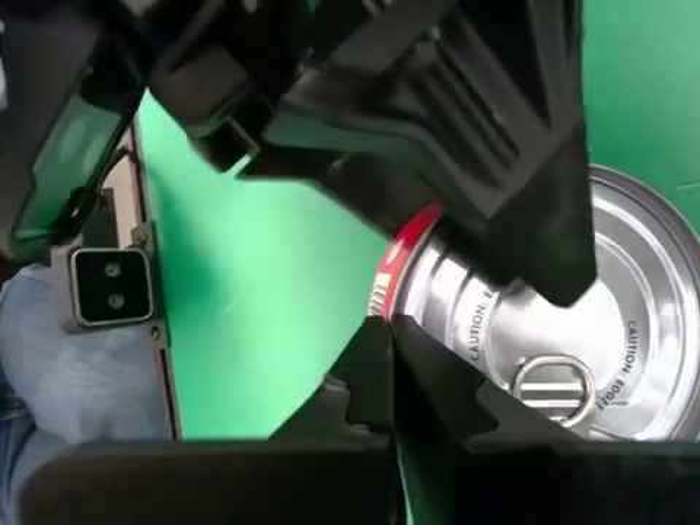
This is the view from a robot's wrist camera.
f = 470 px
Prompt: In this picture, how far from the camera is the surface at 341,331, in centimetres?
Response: 21.6 cm

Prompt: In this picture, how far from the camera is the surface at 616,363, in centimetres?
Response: 10.6 cm

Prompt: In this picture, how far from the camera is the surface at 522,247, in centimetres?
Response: 9.3 cm

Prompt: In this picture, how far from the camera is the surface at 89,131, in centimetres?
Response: 9.3 cm

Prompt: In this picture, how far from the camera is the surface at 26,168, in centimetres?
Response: 7.8 cm

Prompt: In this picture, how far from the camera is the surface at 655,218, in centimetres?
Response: 10.6 cm

